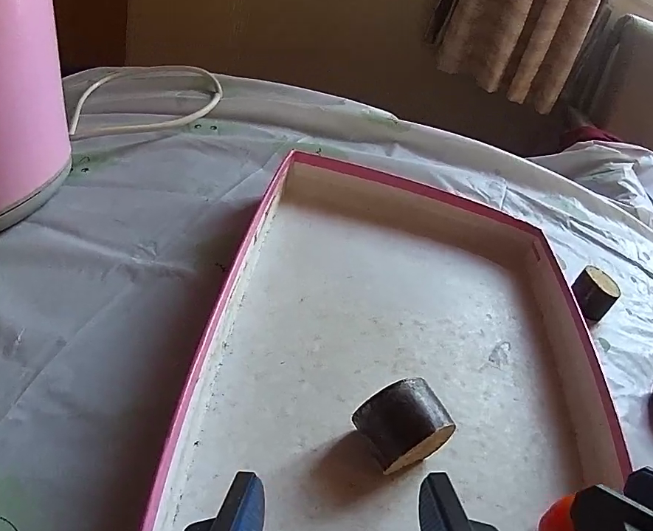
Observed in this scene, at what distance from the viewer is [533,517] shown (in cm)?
15.8

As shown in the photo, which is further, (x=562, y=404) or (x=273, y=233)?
(x=273, y=233)

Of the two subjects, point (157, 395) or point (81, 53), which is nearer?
point (157, 395)

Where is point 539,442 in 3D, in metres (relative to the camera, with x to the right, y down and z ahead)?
(0.104, 0.082, 0.191)

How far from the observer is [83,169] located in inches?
12.20

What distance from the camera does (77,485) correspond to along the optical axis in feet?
0.444

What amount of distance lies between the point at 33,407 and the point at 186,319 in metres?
0.084

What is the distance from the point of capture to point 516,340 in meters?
0.247

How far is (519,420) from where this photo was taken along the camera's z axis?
7.84 inches

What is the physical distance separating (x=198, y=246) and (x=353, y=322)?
9.9cm

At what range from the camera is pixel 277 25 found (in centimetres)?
125.8

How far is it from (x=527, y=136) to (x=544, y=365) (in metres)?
1.092

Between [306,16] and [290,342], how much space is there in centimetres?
128.0

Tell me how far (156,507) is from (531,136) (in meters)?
1.275

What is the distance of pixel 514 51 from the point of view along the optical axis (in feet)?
3.080

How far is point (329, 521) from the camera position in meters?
0.143

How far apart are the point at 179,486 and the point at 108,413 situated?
0.047 metres

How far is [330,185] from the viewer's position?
30.3cm

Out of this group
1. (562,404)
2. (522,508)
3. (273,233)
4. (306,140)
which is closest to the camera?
(522,508)

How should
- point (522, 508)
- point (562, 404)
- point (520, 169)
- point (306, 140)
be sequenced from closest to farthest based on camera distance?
point (522, 508), point (562, 404), point (306, 140), point (520, 169)

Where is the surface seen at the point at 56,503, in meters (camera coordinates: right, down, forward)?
(-0.101, 0.081, 0.128)

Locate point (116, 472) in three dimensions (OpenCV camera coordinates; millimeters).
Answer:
(-80, 73, 143)
